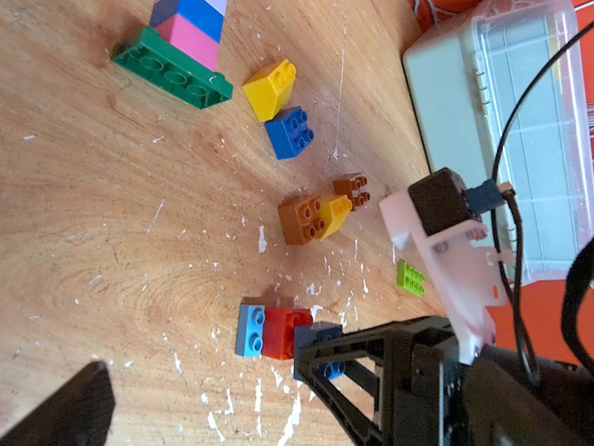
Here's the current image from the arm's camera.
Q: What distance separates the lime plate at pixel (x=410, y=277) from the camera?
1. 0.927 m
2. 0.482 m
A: 2
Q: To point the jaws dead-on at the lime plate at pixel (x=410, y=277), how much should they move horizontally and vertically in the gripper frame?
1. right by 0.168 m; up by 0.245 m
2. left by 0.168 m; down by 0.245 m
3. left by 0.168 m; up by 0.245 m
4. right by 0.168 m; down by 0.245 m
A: 4
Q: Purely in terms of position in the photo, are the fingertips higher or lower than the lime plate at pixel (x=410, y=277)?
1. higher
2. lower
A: 2
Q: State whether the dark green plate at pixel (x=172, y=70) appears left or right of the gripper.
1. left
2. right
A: 1
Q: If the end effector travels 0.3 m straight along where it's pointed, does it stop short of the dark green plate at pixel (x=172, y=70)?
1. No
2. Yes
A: 1
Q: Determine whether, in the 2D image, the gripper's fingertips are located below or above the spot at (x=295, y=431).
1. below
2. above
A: 2
